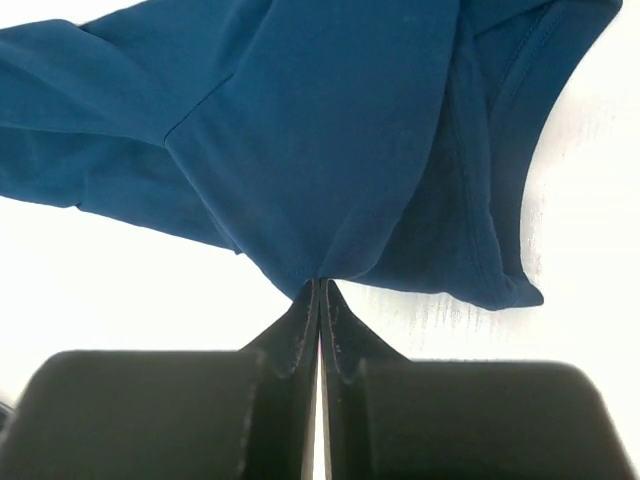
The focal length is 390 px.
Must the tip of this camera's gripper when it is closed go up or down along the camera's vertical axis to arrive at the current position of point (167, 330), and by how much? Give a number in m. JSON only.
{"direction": "down", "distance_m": 0.055}

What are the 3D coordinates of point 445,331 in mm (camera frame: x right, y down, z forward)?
(73, 52, 228)

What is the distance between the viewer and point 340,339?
0.089m

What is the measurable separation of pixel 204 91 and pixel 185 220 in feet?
0.296

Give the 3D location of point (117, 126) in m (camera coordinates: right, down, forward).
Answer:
(-0.151, -0.086, 0.289)

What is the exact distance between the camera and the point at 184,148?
256 millimetres

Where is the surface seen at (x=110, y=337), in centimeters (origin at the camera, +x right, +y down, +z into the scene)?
(-19.2, 8.6, 35.4)

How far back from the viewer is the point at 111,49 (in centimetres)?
28.0

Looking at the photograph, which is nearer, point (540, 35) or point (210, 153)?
point (540, 35)

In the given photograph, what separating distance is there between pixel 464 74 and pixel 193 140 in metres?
0.166

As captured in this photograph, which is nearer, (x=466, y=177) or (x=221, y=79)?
(x=466, y=177)

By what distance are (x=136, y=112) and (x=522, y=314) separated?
11.02 inches

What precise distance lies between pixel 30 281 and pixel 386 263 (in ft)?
1.272

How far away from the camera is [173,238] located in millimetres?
312

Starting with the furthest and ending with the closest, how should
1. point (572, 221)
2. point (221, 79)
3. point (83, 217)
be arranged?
point (83, 217), point (221, 79), point (572, 221)

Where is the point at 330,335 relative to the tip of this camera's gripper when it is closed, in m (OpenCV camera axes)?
(0.004, 0.004, -0.058)

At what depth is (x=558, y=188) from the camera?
19.9cm

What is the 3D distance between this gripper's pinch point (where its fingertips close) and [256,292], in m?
0.143

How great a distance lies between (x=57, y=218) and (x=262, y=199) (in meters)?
0.255

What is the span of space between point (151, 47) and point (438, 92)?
202 mm

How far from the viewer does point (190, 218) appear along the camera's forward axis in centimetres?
28.1

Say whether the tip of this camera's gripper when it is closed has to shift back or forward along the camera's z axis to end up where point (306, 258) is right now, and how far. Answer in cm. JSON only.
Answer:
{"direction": "forward", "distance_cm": 7.0}

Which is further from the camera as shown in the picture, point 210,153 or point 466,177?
point 210,153

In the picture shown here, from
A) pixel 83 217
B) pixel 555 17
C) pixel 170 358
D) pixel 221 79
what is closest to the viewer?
pixel 170 358

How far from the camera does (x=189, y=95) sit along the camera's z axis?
0.842 ft

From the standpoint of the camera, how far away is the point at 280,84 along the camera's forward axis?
22.0 cm

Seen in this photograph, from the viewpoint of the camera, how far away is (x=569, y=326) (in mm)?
201
